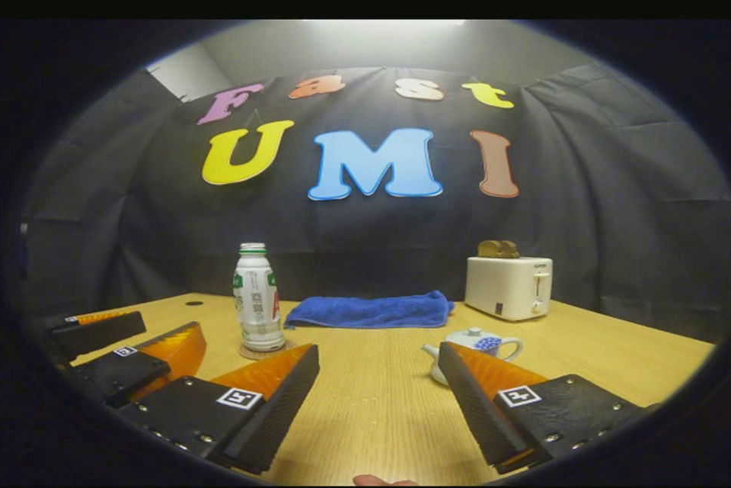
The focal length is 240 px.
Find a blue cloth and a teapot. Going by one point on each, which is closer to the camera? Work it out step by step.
Blue cloth: at (418, 311), depth ≈ 49.6 cm
Teapot: at (475, 338), depth ≈ 22.4 cm
Compare the depths: 22.4 < 49.6
Answer: teapot
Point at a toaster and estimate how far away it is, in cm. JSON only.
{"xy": [509, 282], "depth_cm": 42.8}
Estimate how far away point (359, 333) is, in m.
0.425
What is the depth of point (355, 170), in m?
0.652
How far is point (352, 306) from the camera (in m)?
0.503
